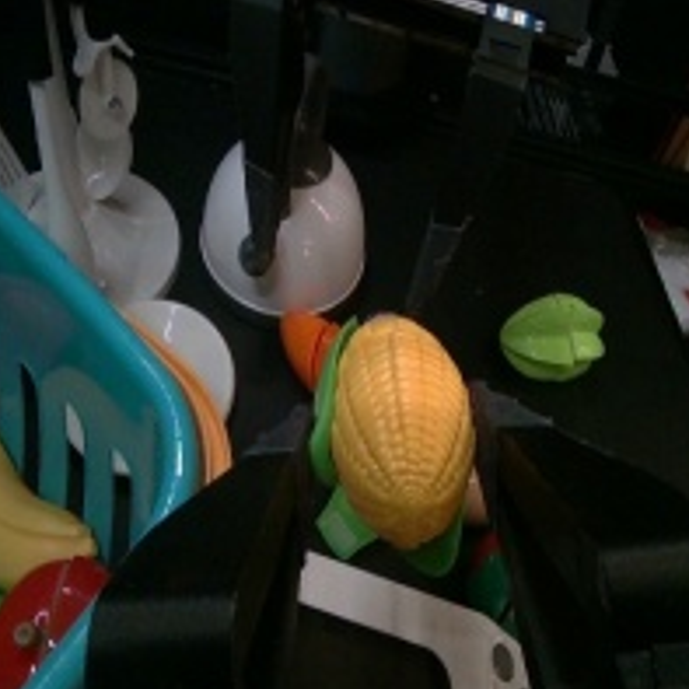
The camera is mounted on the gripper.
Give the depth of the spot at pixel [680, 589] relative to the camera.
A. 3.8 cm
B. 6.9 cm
B.
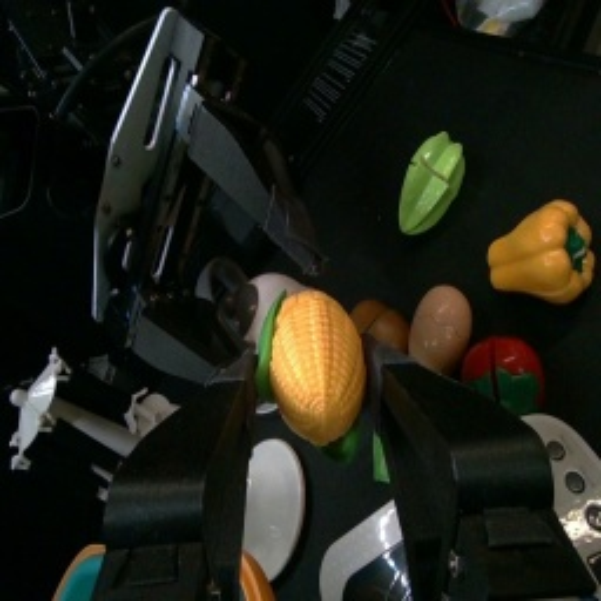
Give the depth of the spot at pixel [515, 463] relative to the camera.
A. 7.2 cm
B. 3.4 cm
A.
